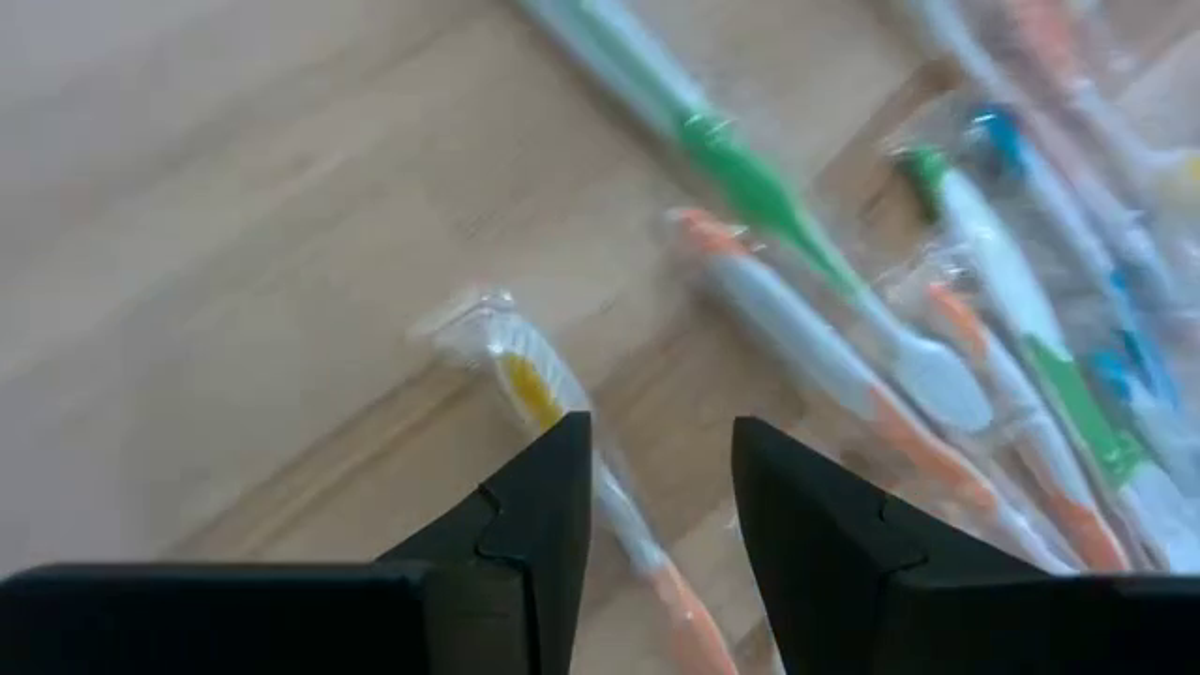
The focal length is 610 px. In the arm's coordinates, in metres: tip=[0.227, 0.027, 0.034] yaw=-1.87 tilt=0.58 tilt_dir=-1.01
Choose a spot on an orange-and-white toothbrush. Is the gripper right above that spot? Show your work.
Orange-and-white toothbrush: pixel (546, 402)
Spot straight below the gripper: (601, 438)
Error right in the image ≈ -0.013 m
Error up in the image ≈ 0.008 m
Image right, in the arm's axes = (cos(yaw), sin(yaw)) = (cos(-1.87), sin(-1.87)) = (-0.295, -0.956)
Image up, in the arm's axes = (-sin(yaw), cos(yaw)) = (0.956, -0.295)
Move = error right · image right + error up · image up = -0.013 · (-0.295, -0.956) + 0.008 · (0.956, -0.295) = (0.011, 0.010) m
Target = tip + move = (0.227, 0.027) + (0.011, 0.010) = (0.238, 0.037) m
Distance to move = √(0.011² + 0.010²) = 0.015 m
Lined up (within 0.02 m)? 0.015 < 0.02, so yes
